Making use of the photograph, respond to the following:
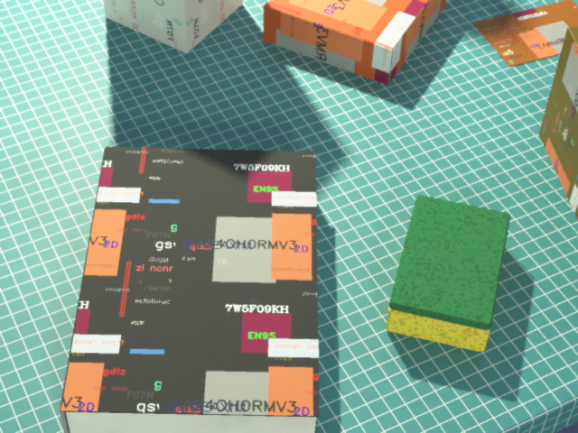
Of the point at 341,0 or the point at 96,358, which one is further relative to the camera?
the point at 341,0

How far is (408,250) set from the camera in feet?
2.091

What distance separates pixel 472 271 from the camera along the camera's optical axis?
628 mm

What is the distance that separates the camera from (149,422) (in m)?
0.562

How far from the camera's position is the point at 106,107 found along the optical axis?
2.468ft

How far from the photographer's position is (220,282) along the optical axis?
60.9 centimetres

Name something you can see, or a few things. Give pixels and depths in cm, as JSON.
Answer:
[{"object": "book", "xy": [198, 296], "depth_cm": 60.2}]

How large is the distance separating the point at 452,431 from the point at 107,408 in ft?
0.596

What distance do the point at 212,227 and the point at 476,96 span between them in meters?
0.239

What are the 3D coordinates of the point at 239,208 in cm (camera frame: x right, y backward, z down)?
(-2.9, -64.7, -0.4)

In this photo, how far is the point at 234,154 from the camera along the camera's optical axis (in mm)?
677

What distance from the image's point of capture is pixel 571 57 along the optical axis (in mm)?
678

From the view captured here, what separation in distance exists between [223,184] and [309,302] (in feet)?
0.333

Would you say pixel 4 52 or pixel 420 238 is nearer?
pixel 420 238

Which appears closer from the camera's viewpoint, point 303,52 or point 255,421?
point 255,421

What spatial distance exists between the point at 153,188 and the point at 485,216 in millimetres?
198

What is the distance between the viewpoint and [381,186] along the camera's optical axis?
0.709 metres

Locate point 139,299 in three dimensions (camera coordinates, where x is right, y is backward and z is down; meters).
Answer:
(-0.081, -0.599, 0.045)
